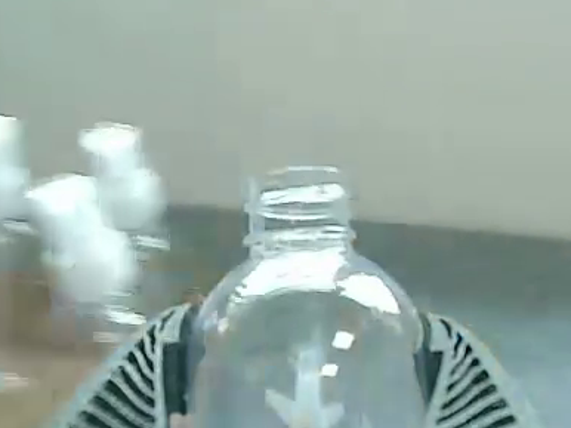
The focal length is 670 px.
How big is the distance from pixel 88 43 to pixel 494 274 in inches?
12.64

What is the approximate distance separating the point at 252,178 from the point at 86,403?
1.336 feet

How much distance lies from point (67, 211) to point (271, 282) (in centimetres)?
11.6

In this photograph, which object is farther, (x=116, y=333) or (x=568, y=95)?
(x=568, y=95)

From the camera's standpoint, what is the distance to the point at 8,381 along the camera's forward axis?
0.339 meters

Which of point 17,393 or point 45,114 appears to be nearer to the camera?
point 17,393

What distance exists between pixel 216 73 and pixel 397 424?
1.240ft

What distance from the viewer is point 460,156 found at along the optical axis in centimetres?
48.1

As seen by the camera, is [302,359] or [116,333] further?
[116,333]

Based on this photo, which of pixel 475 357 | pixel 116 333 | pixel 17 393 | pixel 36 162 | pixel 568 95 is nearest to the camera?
pixel 475 357

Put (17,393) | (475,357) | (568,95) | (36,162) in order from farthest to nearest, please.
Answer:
1. (36,162)
2. (568,95)
3. (17,393)
4. (475,357)

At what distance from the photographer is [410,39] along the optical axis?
44.2 centimetres

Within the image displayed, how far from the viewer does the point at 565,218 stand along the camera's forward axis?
49.9cm

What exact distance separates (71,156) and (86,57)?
0.255 feet

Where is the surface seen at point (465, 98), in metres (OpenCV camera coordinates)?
(0.126, -0.081, 0.459)

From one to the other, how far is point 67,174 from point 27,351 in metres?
0.196

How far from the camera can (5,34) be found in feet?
1.528

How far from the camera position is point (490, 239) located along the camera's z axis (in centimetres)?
49.6

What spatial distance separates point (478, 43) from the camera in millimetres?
439

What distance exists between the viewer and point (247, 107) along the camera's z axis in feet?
1.561

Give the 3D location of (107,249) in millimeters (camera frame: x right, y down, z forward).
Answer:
(-59, 12, 228)

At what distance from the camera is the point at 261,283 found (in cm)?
12.0

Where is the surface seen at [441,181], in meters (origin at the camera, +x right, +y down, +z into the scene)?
(0.117, -0.024, 0.492)
